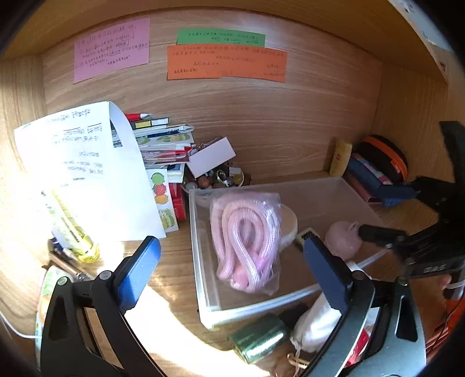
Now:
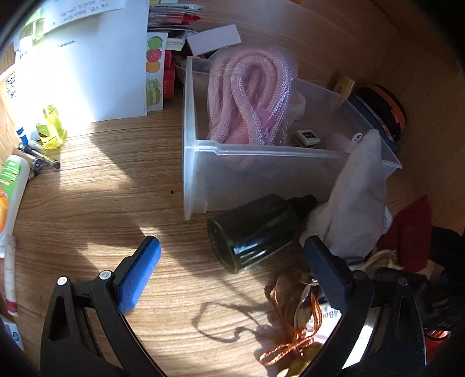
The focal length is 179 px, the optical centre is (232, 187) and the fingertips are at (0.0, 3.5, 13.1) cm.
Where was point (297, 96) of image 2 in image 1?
[290, 217]
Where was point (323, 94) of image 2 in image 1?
[320, 185]
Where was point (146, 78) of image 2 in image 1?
[158, 209]
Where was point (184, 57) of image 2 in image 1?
[188, 180]
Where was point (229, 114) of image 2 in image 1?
[231, 258]
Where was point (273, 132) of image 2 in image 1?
[267, 269]
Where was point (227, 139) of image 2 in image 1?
[233, 275]
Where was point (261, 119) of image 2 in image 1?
[255, 263]
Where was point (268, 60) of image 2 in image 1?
[255, 214]
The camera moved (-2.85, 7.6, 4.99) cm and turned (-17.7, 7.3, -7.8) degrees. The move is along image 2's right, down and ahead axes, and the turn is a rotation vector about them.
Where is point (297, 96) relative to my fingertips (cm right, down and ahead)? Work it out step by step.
In image 1: (290, 217)
Lens distortion: too large to triangulate
Depth by eye ≈ 16.5 cm
Right of the camera ≈ 7.0 cm
Down from the camera ≈ -9.8 cm
Offset = (right, down, depth) - fingertips = (7.0, -9.8, 16.5) - (0.0, 3.5, 13.1) = (7.0, -13.3, 3.4) cm
If I closed now, would that point be between the fingertips? no
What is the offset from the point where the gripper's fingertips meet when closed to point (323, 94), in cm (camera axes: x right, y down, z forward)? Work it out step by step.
In image 1: (320, 185)
Lens distortion: too large to triangulate
Depth by eye ≈ 22.7 cm
Right of the camera ≈ 14.5 cm
Down from the camera ≈ -14.8 cm
Offset = (right, down, depth) - fingertips = (14.5, -14.8, 22.7) - (0.0, 3.5, 13.1) = (14.5, -18.3, 9.6) cm
If I closed now, would that point be between the fingertips? no
